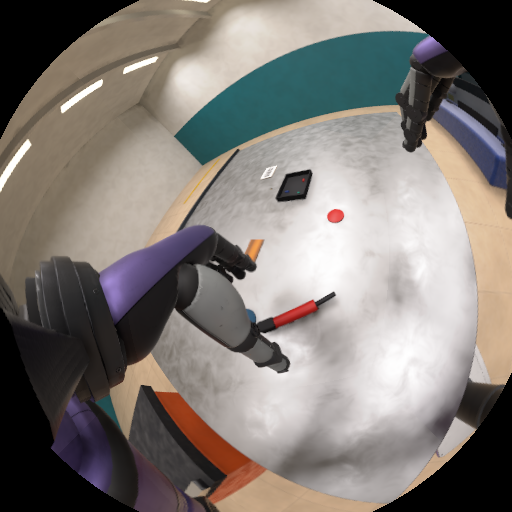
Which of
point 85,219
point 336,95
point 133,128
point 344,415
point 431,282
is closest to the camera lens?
point 344,415

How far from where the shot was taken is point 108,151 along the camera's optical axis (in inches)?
128.97

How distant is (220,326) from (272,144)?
50.48 inches

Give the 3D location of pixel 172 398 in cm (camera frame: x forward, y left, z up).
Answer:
(47.0, 35.1, -59.8)

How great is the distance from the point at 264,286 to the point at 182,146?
732.8cm

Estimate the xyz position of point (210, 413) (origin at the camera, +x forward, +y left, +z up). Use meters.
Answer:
(0.330, 0.133, -0.461)

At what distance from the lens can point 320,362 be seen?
29.1cm

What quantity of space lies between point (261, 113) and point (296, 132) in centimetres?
396.1

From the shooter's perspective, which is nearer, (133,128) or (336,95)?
(336,95)

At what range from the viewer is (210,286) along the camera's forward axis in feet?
0.412

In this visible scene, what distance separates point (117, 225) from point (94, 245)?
3.320 ft

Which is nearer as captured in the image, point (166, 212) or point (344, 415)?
point (344, 415)

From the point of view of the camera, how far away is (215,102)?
3.435 m

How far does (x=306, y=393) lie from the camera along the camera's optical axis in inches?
10.44

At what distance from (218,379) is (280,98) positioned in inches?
199.34

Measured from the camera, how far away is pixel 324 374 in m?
0.271

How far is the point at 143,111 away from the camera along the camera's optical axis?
146.72 inches

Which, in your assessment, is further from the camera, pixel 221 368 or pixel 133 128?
pixel 133 128

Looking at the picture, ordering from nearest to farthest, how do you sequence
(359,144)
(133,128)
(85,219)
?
(359,144) → (85,219) → (133,128)

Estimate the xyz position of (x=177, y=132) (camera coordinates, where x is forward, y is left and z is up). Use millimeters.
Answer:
(4798, 3013, 4740)

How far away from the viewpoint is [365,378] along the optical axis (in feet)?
0.721

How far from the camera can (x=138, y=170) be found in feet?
14.128

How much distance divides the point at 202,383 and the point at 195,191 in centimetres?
485.6
